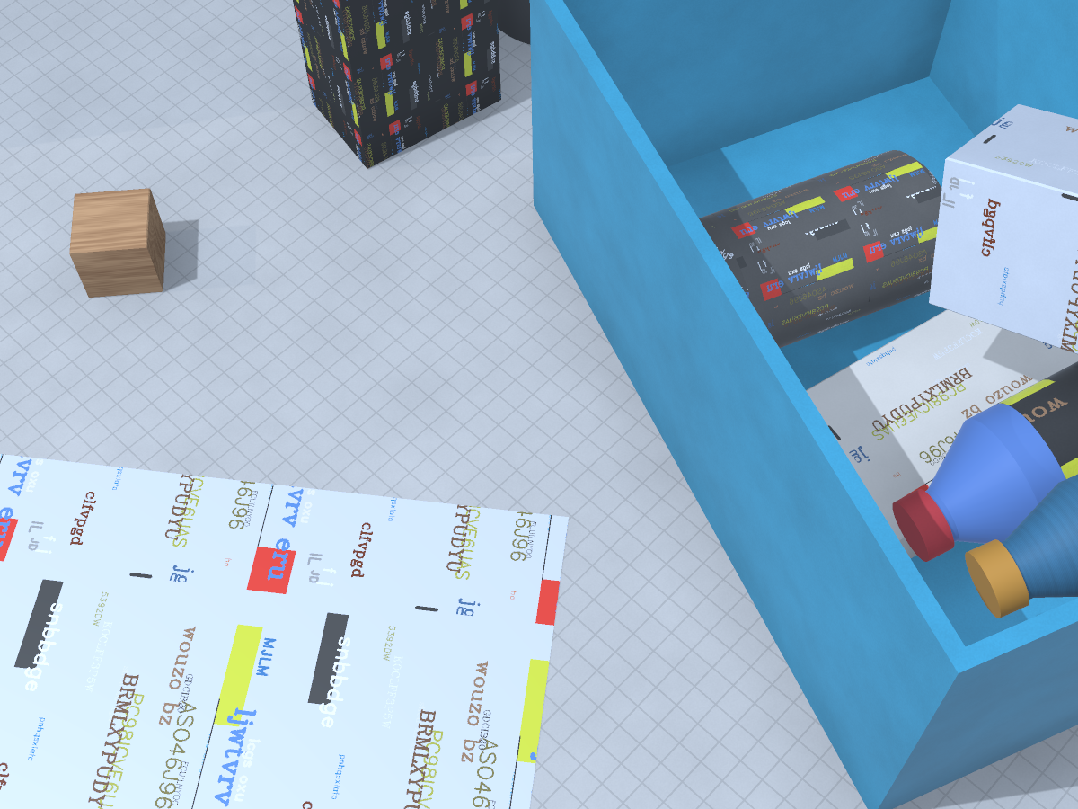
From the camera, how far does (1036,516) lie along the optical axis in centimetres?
63.3

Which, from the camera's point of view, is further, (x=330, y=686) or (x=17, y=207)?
(x=17, y=207)

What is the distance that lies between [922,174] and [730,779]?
1.031ft

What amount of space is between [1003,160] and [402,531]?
13.01 inches

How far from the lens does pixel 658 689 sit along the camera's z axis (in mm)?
713

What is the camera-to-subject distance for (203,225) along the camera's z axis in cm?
85.9

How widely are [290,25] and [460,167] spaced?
0.157m

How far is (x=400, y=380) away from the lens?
804 mm

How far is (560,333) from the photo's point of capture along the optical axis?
819 mm

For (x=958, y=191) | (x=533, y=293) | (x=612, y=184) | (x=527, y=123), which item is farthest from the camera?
(x=527, y=123)

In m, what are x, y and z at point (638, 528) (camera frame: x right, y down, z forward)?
(0.049, 0.061, 0.757)

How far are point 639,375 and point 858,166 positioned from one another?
0.507ft

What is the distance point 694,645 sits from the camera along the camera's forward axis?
72.4 centimetres

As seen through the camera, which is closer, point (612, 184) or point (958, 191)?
point (958, 191)

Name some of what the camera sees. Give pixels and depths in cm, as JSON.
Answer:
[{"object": "jar", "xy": [833, 244], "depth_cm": 75.4}, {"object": "block", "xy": [118, 243], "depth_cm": 80.2}]

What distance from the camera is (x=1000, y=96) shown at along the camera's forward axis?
84.6 cm

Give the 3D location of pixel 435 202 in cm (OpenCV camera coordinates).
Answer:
(-5.9, -11.4, 86.6)

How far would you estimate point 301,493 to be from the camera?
769 millimetres
